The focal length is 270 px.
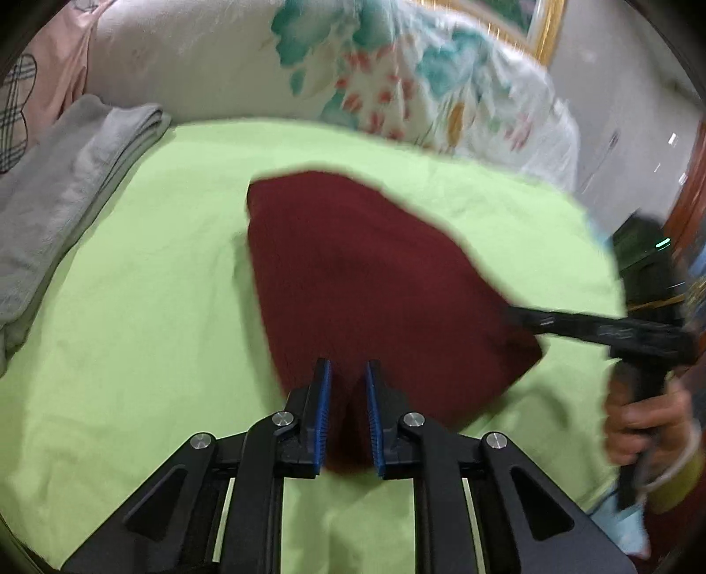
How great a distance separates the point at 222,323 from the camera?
22.7 centimetres

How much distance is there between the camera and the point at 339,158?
1.595 ft

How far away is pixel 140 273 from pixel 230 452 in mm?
258

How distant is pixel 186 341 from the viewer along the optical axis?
0.20m

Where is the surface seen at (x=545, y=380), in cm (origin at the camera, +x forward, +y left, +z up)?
(26.2, -24.5, -10.5)

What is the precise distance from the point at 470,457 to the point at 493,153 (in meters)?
0.93

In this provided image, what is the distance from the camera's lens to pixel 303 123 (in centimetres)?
53.6

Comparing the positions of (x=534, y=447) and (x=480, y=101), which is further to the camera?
(x=480, y=101)

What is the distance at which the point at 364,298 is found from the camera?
0.18 m

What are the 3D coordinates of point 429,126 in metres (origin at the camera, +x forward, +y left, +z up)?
(0.594, -0.214, 0.445)

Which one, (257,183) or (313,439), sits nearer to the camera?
(313,439)

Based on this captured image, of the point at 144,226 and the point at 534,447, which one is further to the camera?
the point at 144,226

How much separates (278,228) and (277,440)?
178mm

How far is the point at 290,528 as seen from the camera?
0.437 ft

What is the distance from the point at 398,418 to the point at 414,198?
1.498 feet

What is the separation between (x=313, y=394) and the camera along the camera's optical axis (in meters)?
0.09

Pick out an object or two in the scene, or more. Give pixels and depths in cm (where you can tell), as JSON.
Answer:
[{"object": "green bedsheet", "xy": [133, 331], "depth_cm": 18.8}, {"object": "floral pillow", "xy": [353, 66], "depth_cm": 45.0}, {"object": "folded grey cloth", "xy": [66, 190]}, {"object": "dark red knit sweater", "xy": [362, 274], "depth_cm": 19.3}]

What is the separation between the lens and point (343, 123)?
56.2 cm
